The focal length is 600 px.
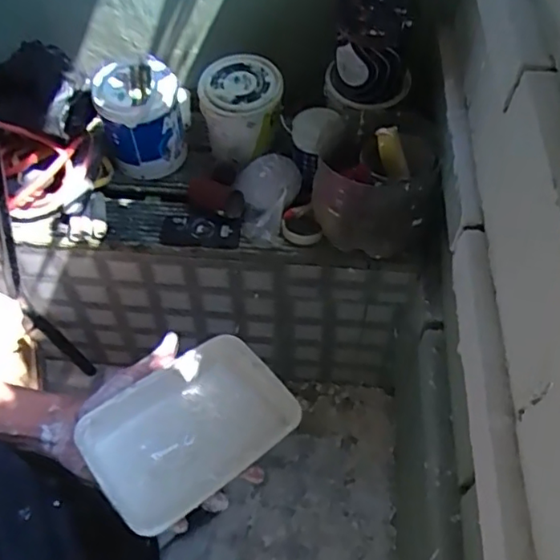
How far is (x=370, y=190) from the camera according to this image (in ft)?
3.52

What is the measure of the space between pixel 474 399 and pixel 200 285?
2.212 ft

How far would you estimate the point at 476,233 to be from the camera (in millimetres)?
927

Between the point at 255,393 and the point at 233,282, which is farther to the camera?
the point at 233,282

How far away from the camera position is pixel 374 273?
1.25 metres

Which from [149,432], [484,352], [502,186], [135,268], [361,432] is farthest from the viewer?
[361,432]

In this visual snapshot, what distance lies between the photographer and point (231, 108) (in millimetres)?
1201

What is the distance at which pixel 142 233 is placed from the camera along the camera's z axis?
1246 millimetres

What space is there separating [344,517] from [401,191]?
2.695 ft

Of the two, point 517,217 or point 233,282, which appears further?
point 233,282

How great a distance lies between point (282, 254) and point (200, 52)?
51.2 centimetres

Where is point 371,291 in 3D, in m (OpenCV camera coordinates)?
(0.199, 0.025, 1.297)

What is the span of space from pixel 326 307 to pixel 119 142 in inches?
22.49

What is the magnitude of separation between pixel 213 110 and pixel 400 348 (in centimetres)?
71.8

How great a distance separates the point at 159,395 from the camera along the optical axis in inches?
20.74

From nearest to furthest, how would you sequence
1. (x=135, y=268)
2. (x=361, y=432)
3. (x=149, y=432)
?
(x=149, y=432), (x=135, y=268), (x=361, y=432)

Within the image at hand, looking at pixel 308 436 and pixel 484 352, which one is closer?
pixel 484 352

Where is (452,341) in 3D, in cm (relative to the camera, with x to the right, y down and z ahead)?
(31.4, 11.1, 108.7)

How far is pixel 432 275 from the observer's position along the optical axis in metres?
1.15

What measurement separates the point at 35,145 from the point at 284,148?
54.6cm

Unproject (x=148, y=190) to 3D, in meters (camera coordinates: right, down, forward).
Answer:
(-0.291, -0.199, 1.324)

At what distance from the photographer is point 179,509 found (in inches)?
18.02

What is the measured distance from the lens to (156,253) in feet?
4.05
